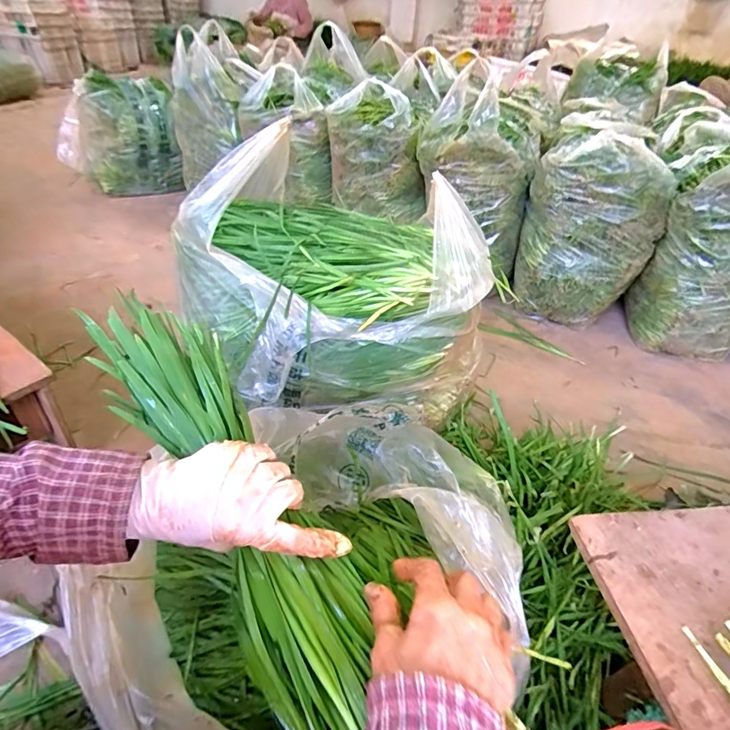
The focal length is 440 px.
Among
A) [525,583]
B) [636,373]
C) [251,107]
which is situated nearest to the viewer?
[525,583]

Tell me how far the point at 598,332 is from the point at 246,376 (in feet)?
3.72

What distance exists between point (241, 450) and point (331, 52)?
5.808ft

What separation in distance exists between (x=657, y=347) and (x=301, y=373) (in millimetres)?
1118

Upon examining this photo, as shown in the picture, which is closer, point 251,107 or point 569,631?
point 569,631

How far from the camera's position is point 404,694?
22.9 cm

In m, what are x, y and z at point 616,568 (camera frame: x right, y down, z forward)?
(0.232, 0.188, 0.412)

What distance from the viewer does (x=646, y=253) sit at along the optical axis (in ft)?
3.96

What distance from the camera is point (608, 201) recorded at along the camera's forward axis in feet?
3.83

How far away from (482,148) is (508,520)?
102.9 centimetres

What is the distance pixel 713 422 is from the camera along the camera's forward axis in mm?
1080

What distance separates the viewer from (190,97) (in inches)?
62.81

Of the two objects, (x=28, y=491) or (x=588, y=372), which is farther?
(x=588, y=372)

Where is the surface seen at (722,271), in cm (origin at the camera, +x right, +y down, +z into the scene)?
(87.7, -22.9, 109.7)

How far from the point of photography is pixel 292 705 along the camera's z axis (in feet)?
0.96

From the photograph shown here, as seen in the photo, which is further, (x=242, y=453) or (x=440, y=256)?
(x=440, y=256)

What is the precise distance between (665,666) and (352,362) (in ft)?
1.47

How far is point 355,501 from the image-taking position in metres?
0.58

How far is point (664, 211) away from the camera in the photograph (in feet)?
3.75

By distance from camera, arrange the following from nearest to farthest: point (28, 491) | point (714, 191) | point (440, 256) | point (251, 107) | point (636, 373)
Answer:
point (28, 491)
point (440, 256)
point (714, 191)
point (636, 373)
point (251, 107)

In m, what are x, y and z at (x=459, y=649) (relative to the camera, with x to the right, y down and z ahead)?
(0.053, 0.161, 0.251)

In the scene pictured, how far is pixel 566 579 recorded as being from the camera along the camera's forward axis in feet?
2.10

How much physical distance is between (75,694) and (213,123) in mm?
1653
